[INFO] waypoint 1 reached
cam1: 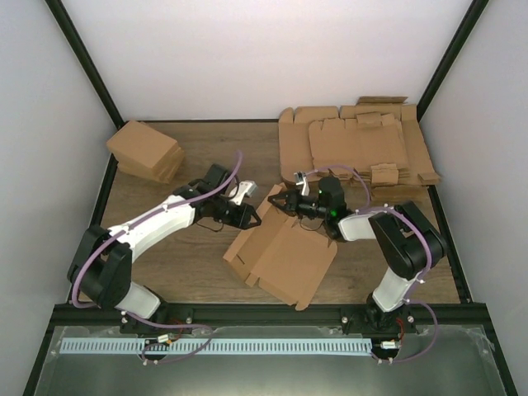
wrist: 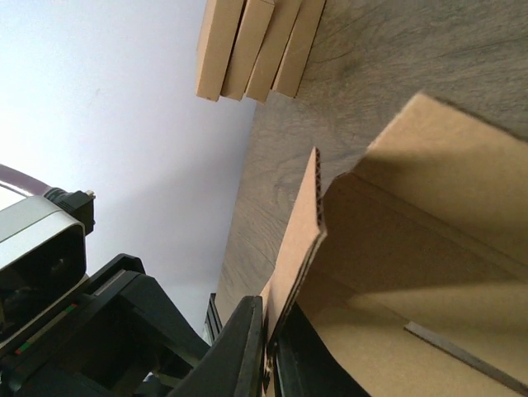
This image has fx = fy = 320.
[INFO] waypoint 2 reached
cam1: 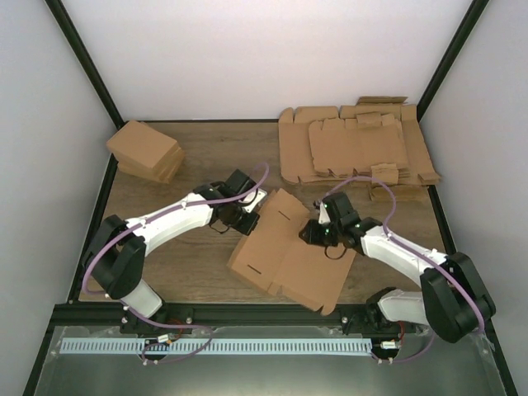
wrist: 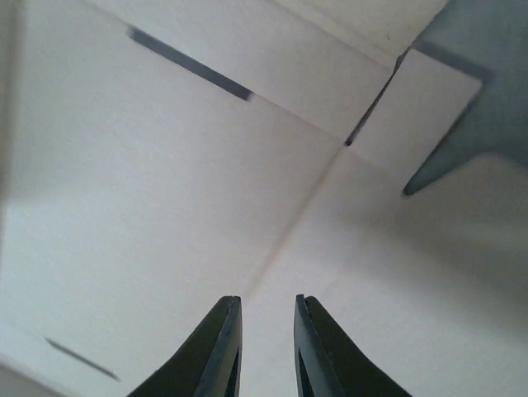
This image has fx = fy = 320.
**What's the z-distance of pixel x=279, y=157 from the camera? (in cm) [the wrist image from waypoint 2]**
15.2 centimeters.

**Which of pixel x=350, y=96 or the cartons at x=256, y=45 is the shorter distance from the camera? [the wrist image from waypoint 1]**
That's pixel x=350, y=96.

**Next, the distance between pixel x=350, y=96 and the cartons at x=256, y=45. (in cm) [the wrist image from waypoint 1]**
roughly 16.1 centimeters

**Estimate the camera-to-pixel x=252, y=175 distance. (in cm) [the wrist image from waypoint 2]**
About 16.0 centimeters from the camera.

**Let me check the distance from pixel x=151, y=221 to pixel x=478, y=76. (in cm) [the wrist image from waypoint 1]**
I'd say 63.0 centimeters.

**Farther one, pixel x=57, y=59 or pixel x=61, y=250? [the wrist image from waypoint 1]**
Pixel x=57, y=59.

